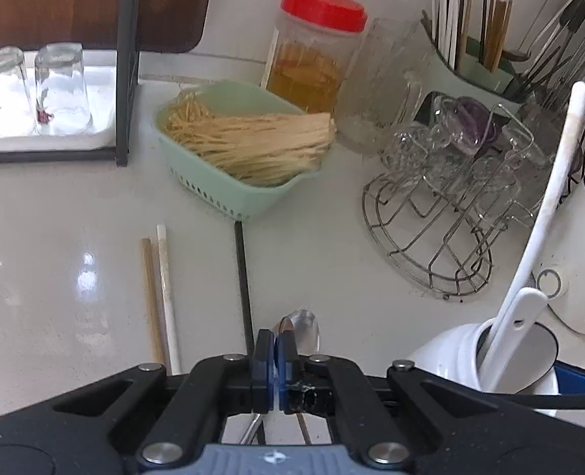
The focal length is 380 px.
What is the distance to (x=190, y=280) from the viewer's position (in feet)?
0.93

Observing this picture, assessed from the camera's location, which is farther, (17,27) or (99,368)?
(17,27)

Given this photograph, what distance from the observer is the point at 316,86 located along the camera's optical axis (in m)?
0.39

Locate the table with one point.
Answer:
(22, 262)

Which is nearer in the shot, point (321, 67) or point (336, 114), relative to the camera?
point (321, 67)

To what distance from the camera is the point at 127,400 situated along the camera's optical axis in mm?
76

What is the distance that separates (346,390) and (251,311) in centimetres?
20.3

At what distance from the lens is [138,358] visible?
0.23 m

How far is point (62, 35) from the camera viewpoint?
11.41 inches

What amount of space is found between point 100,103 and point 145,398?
15.32 inches

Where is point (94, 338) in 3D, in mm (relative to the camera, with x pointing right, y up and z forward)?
(-134, -68, 229)

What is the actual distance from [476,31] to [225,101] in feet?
1.23

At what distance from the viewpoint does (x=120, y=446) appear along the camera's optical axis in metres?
0.07

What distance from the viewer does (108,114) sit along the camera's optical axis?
0.35 meters

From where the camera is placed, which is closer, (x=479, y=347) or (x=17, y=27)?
(x=479, y=347)

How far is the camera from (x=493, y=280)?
394 millimetres

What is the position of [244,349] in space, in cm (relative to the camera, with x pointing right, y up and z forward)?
(-3.3, -7.9, 25.9)

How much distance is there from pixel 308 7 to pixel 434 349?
1.072 feet
